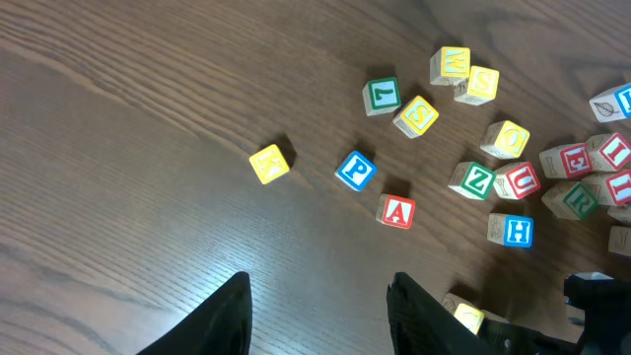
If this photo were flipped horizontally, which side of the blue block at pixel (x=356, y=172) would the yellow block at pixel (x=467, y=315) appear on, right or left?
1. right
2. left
2
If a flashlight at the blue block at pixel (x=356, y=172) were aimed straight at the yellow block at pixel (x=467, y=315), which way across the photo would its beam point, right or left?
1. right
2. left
1
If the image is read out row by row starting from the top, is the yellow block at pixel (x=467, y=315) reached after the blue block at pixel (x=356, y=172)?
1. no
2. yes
2
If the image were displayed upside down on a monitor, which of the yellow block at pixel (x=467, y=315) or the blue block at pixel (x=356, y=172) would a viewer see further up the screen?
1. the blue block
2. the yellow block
2
